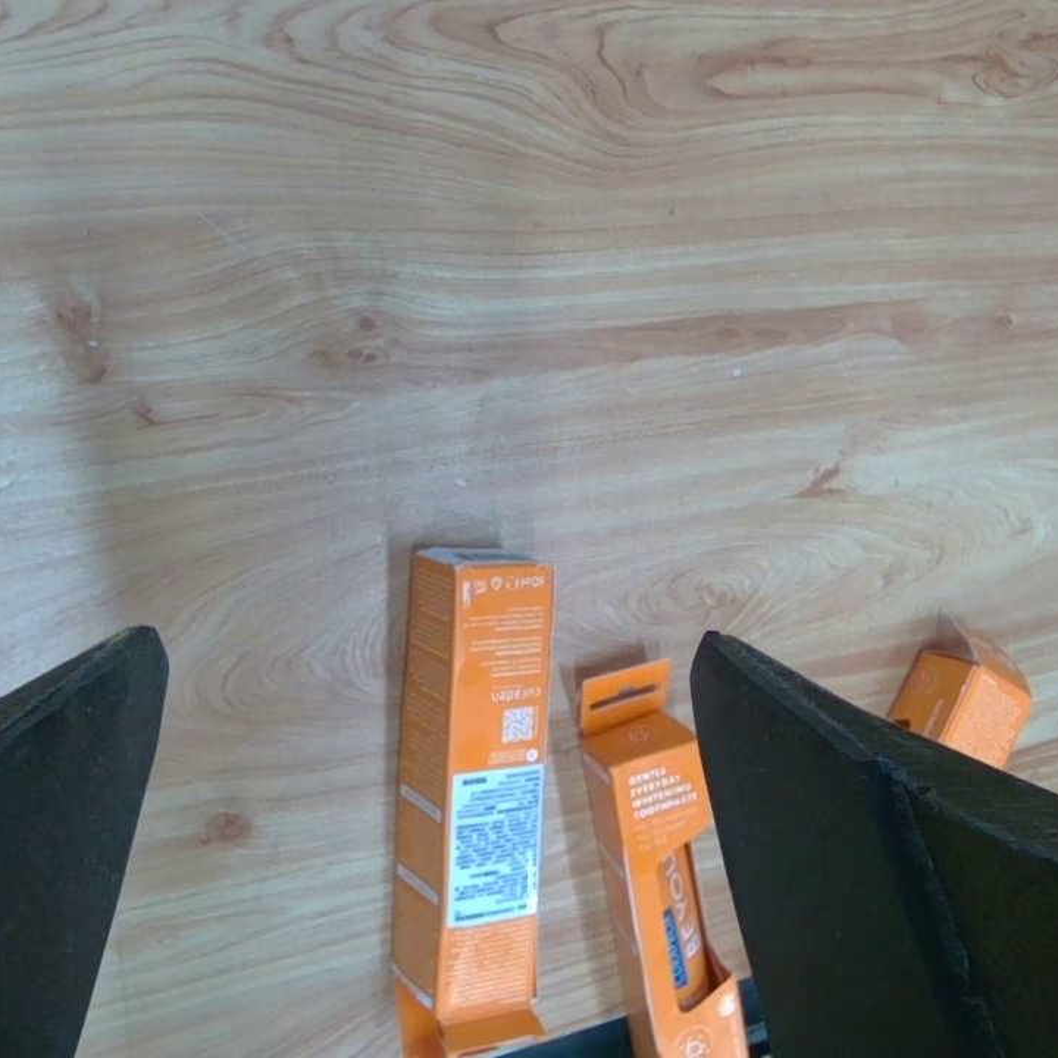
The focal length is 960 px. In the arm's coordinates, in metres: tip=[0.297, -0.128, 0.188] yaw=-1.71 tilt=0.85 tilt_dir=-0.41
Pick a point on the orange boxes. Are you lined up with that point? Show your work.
Orange boxes: pixel (476, 794)
Spot straight below the gripper: (277, 561)
Error right in the image ≈ 0.060 m
Error up in the image ≈ -0.075 m
Image right, in the arm's axes = (cos(yaw), sin(yaw)) = (cos(-1.71), sin(-1.71)) = (-0.139, -0.990)
Image up, in the arm's axes = (-sin(yaw), cos(yaw)) = (0.990, -0.139)
Move = error right * image right + error up * image up = 0.060 * (-0.139, -0.990) + (-0.075) * (0.990, -0.139) = (-0.083, -0.049) m
Goal = tip + move = (0.297, -0.128) + (-0.083, -0.049) = (0.214, -0.177) m
Length of the move = sqrt((-0.083)^2 + (-0.049)^2) = 0.096 m
Lined up (within 0.02 m)? 0.096 >= 0.02, so no
